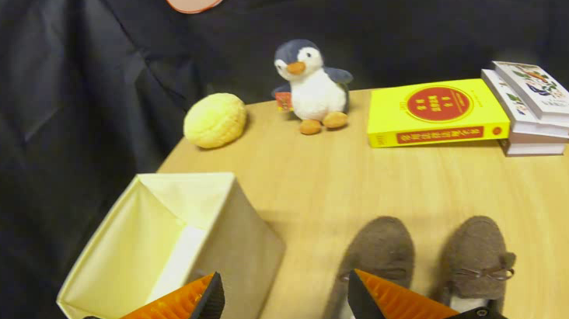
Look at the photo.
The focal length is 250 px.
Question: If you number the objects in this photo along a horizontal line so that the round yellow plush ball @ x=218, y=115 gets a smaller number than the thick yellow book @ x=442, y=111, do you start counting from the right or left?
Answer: left

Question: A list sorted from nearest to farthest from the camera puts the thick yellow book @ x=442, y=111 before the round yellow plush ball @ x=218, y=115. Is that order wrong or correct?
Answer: correct

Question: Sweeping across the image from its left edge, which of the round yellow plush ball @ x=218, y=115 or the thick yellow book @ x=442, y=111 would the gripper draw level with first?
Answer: the round yellow plush ball

